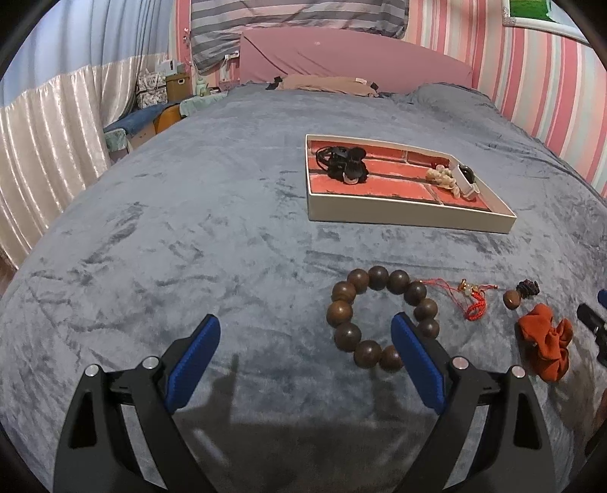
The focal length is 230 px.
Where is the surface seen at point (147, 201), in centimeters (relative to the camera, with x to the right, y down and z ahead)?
(-23.1, -6.9, 28.3)

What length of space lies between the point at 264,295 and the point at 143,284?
12.1 cm

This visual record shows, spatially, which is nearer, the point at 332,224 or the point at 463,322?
the point at 463,322

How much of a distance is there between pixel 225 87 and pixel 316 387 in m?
2.095

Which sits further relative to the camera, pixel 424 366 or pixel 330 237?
pixel 330 237

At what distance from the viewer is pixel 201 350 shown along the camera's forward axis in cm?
8.5

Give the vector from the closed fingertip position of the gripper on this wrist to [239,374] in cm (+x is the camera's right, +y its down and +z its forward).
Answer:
(-4.5, 5.2, 0.9)

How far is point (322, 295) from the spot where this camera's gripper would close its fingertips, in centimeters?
6.3

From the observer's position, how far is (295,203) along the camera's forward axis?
11.23 inches

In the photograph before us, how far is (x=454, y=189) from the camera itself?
327mm

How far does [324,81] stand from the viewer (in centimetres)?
133.0

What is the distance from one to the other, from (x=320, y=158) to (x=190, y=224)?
246 millimetres

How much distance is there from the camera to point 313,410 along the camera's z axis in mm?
125

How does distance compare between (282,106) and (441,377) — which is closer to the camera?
(441,377)

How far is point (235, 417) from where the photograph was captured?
0.117 m

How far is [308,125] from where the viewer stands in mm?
574

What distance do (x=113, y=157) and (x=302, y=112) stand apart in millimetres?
1326

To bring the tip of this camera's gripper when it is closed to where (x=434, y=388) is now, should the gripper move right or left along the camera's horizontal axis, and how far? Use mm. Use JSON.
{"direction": "right", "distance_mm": 44}

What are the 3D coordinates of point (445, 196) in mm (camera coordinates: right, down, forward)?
(233, -87, 330)

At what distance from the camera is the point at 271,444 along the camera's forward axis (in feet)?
0.347

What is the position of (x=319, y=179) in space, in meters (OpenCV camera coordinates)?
(0.022, -0.102, 0.336)

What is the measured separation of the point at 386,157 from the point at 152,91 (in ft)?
6.299

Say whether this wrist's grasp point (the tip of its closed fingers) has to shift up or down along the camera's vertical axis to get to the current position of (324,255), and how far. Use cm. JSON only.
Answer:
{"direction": "up", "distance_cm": 2.9}

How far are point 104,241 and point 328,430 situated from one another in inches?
12.60

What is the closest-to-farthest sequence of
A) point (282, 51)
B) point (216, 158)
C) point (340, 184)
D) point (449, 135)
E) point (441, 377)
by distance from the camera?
point (441, 377)
point (340, 184)
point (216, 158)
point (449, 135)
point (282, 51)

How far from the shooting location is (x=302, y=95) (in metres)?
1.013

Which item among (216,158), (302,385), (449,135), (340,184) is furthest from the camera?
(449,135)
